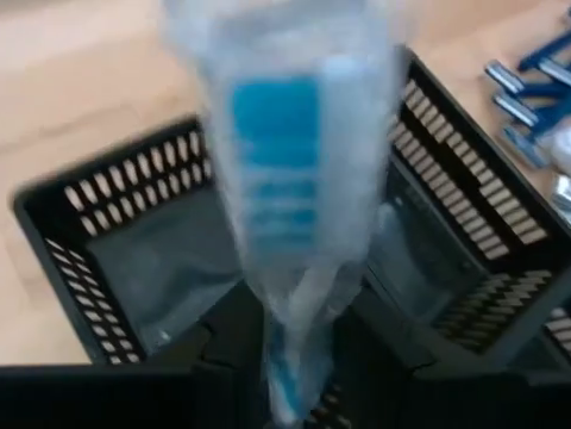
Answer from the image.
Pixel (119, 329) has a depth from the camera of 6.5 inches.
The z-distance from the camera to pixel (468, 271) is 9.8 inches.
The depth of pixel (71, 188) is 6.2 inches.
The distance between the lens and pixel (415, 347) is 2.6 inches.
